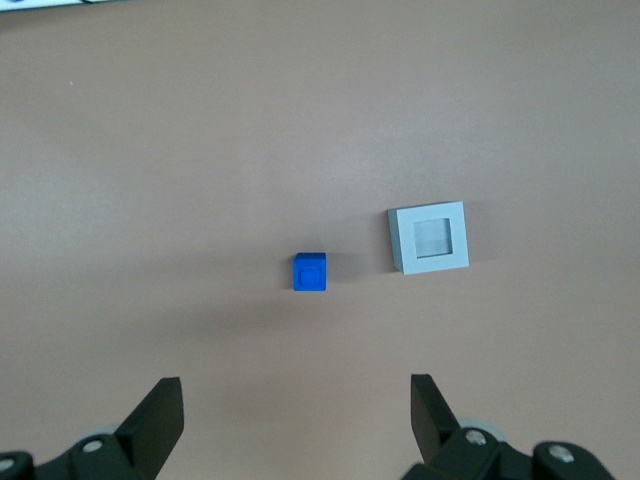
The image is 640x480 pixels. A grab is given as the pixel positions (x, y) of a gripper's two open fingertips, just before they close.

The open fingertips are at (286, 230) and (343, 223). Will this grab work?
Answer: No

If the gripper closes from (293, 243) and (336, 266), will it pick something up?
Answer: No

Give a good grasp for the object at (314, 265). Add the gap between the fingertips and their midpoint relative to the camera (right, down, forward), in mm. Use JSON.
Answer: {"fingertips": [[289, 271], [333, 271]], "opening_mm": 65, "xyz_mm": [-19, 45, 568]}

